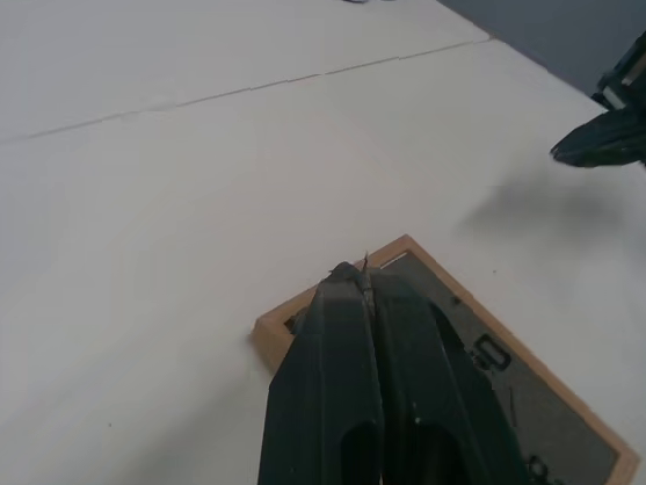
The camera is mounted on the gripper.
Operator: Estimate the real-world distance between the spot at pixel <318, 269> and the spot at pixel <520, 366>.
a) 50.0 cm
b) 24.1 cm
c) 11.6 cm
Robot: c
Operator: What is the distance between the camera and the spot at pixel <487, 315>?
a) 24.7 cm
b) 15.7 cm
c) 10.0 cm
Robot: a
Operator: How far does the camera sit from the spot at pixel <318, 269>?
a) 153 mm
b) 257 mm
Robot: b
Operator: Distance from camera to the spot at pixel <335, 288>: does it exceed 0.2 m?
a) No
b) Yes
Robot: a
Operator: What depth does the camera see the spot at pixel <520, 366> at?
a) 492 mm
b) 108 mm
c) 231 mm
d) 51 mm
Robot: c
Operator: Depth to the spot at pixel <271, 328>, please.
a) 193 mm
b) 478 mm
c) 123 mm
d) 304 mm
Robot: a
